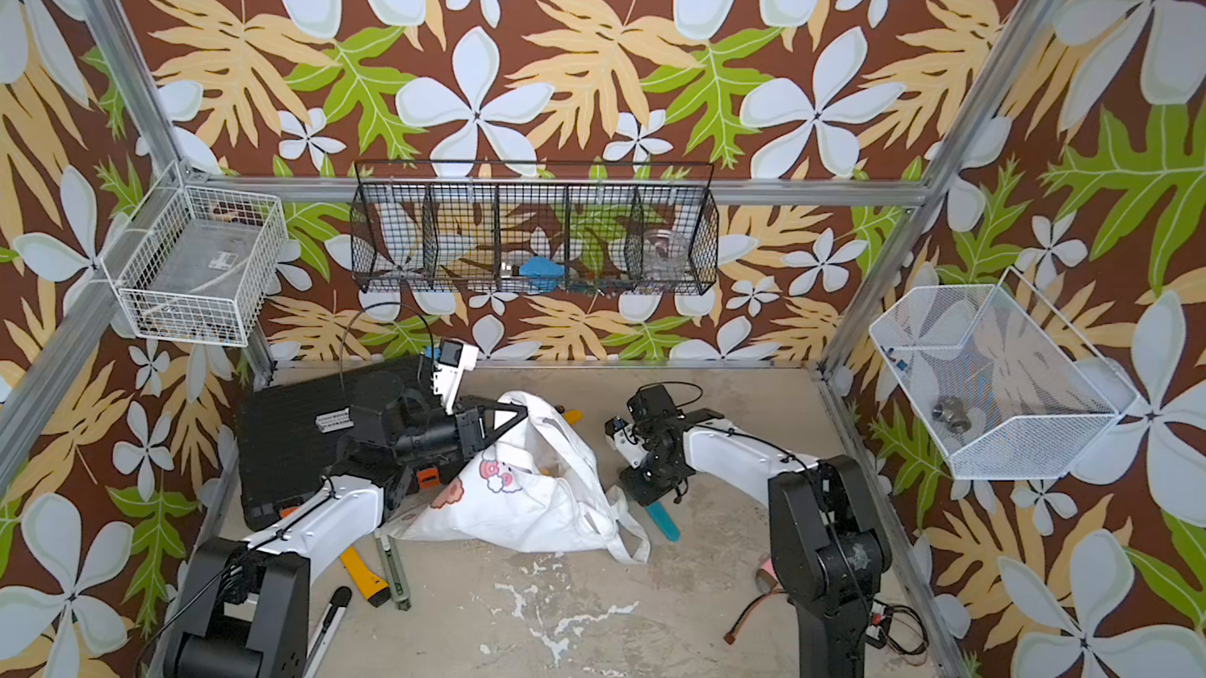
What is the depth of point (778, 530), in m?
0.58
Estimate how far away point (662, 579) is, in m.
0.94
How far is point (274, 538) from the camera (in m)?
0.52
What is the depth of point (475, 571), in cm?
94.9
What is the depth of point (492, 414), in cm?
78.0
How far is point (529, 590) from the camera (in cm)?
93.0
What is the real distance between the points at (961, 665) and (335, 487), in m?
0.97
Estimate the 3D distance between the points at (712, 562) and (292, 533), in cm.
68.2
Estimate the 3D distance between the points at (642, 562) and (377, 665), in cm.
43.5
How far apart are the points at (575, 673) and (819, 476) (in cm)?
45.2
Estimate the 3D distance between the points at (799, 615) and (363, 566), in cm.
63.1
